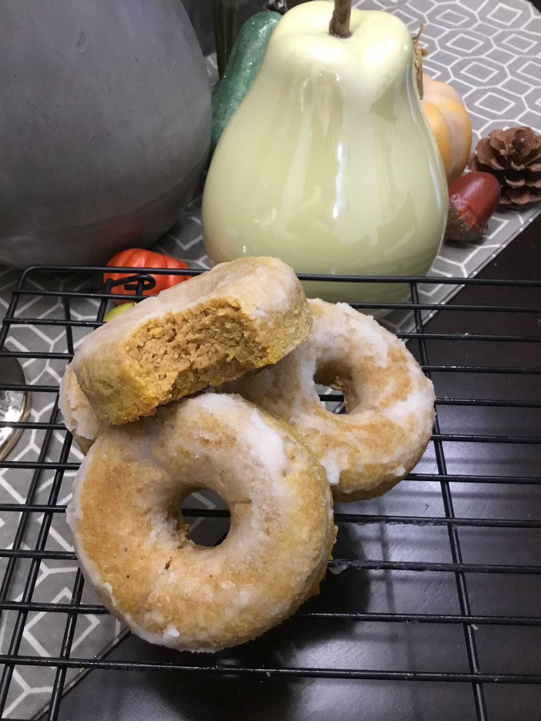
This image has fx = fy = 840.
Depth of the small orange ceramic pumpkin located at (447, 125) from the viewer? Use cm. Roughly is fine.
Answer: 42
